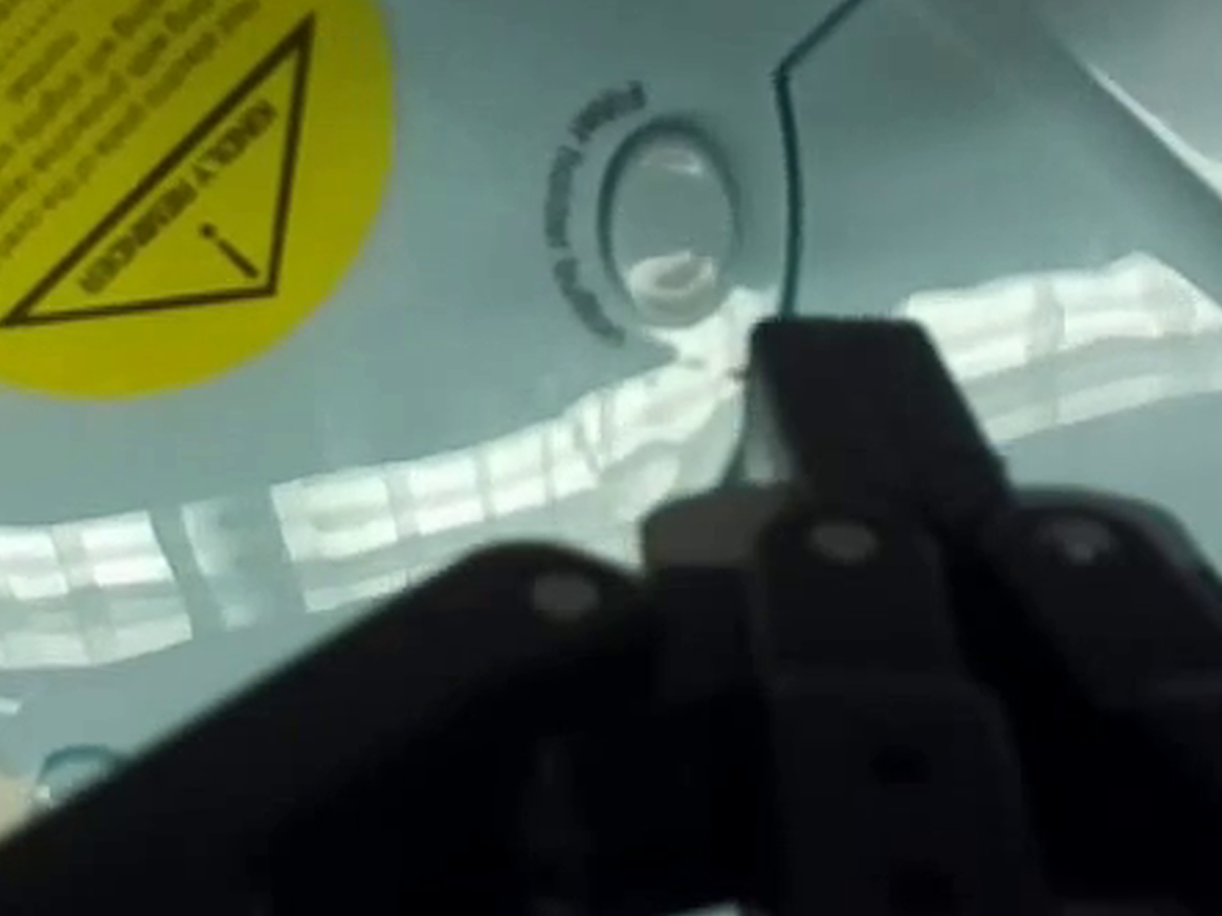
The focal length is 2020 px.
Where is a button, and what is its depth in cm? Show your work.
Location: (674, 213)
Endpoints: (668, 125), (668, 326)
Size in pixels = 326 - 125 = 201 px
Physical size: about 2.0 cm
Distance = focal length * physical size / size in pixels = 2020 * 2.0 / 201 = 20.1 cm
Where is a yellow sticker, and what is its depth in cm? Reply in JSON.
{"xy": [73, 97], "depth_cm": 19.8}
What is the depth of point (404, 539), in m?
0.210
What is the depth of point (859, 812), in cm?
9.5
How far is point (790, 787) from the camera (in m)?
0.096
